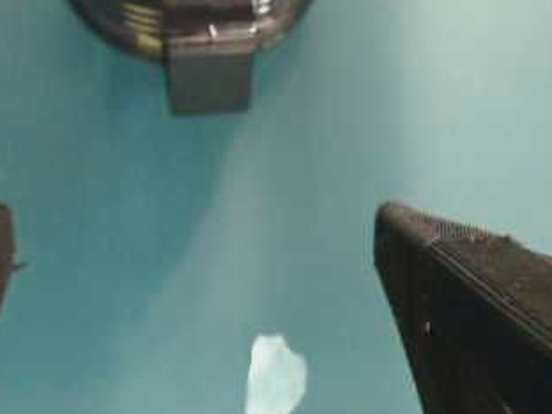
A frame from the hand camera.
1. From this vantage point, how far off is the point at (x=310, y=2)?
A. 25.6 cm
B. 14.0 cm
A
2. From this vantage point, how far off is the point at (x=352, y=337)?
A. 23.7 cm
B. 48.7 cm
A
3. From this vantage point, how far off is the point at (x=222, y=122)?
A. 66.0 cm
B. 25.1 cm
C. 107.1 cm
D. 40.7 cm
B
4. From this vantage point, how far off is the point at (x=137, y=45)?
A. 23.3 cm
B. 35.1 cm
A
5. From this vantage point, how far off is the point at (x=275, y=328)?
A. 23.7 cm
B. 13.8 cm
A
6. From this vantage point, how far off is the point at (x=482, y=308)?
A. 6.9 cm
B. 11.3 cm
B
